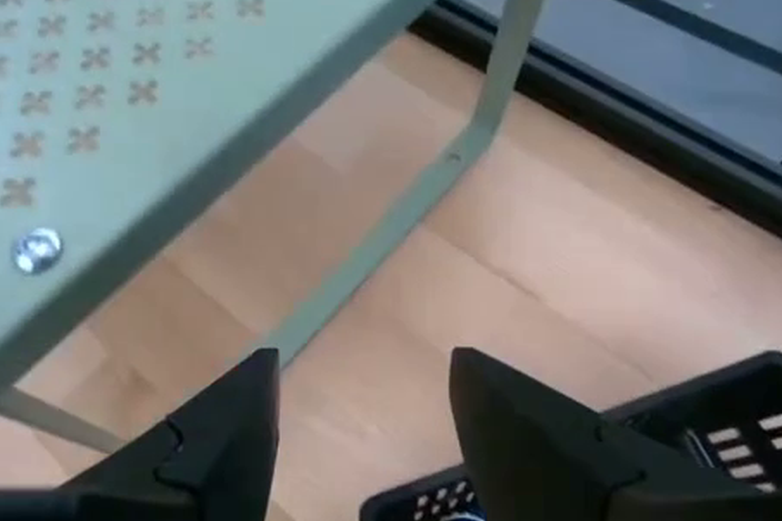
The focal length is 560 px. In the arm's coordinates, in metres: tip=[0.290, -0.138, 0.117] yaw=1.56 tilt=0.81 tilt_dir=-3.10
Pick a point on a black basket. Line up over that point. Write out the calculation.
Black basket: at (748, 420)
Where the gripper would land: (364, 464)
Offset right in the picture ≈ 0.139 m
Offset up in the picture ≈ 0.010 m
Picture right, in the arm's axes = (cos(yaw), sin(yaw)) = (cos(1.56), sin(1.56)) = (0.011, 1.000)
Picture up, in the arm's axes = (-sin(yaw), cos(yaw)) = (-1.000, 0.011)
Move = offset right · picture right + offset up · picture up = 0.139 · (0.011, 1.000) + 0.010 · (-1.000, 0.011) = (-0.008, 0.139) m
Goal = tip + move = (0.290, -0.138) + (-0.008, 0.139) = (0.282, 0.001) m
Length of the move = √((-0.008)² + 0.139²) = 0.139 m
Lined up before moving (within 0.02 m)? 0.139 ≥ 0.02, so no
